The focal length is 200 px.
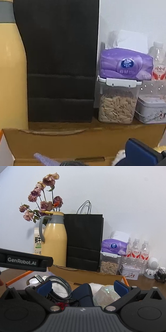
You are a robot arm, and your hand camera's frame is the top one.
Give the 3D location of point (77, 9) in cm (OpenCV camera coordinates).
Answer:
(-1.0, -17.8, 47.2)

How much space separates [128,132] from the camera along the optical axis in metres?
0.369

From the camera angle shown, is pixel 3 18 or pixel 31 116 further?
pixel 31 116

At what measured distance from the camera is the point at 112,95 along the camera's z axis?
0.521m

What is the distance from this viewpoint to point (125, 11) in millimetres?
597

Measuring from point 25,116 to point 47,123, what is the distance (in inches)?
4.08

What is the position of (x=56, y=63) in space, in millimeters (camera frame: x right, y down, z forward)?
(-65, -49, 501)

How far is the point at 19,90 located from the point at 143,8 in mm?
465

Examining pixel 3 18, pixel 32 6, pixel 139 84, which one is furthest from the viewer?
pixel 139 84

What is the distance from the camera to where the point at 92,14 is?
474 mm

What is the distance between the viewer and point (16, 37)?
37.7cm

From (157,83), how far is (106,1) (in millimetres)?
298

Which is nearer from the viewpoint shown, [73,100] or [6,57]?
[6,57]

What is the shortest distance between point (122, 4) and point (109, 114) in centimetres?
33.5

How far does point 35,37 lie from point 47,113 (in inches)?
7.90

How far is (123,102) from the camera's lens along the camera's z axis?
52.3 cm

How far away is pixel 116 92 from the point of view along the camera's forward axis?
51.8 centimetres

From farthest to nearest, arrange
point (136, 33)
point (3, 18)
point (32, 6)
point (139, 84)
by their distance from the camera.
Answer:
point (136, 33)
point (139, 84)
point (32, 6)
point (3, 18)

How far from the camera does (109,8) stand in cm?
58.8

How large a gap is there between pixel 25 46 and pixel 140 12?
1.227 feet

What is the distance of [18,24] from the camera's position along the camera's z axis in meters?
0.472

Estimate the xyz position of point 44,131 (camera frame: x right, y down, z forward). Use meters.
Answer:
(-0.066, 0.083, 0.336)
